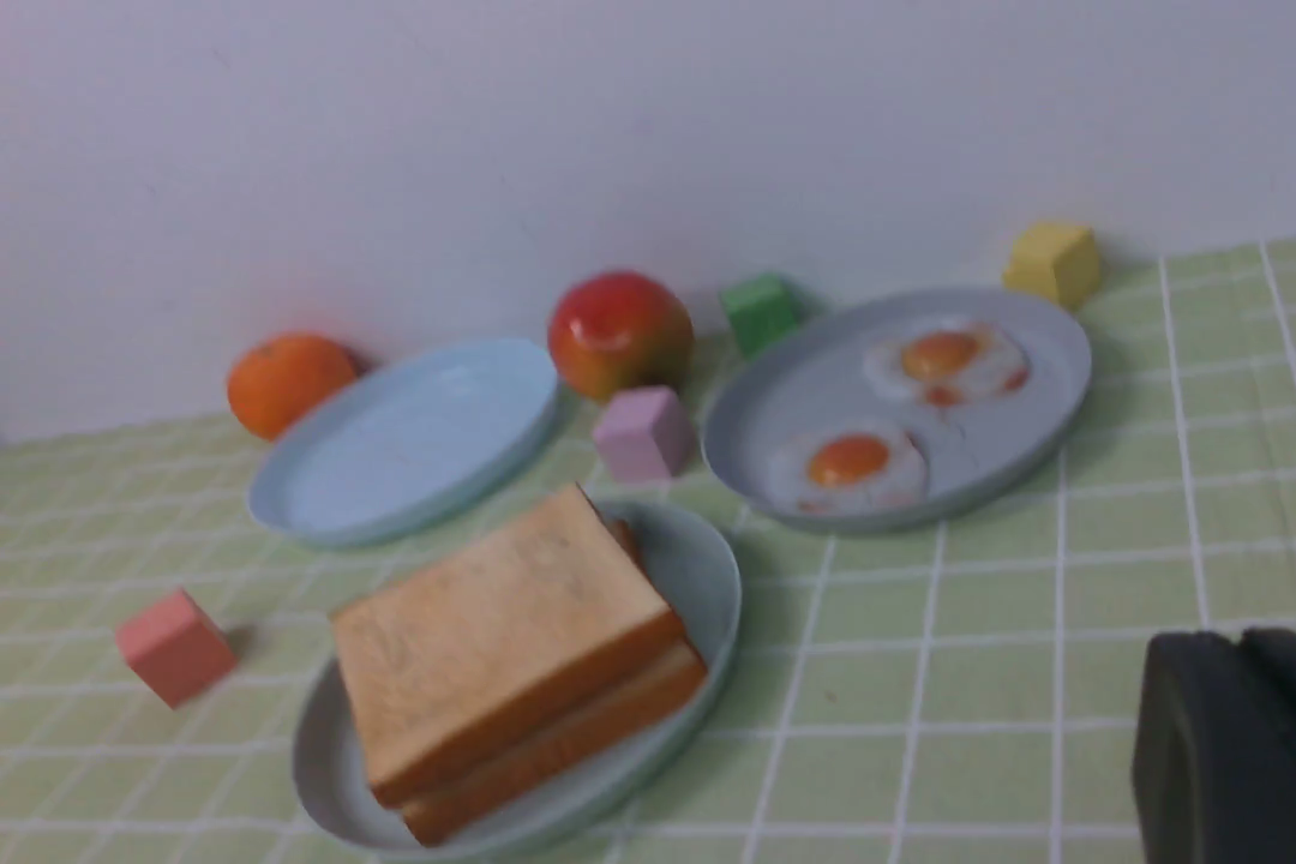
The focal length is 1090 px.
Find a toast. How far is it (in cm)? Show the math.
Position in the image: (514, 628)
Opposite edges: (354, 718), (636, 565)
Span in pixels = √((636 - 354)² + (718 - 565)²) = 321 px
True span ≈ 11.4 cm
Depth = focal length · true span / span in pixels = 1090 · 11.4 / 321 = 38.7 cm
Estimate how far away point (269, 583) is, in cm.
57.7
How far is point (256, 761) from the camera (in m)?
0.46
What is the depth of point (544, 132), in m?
0.61
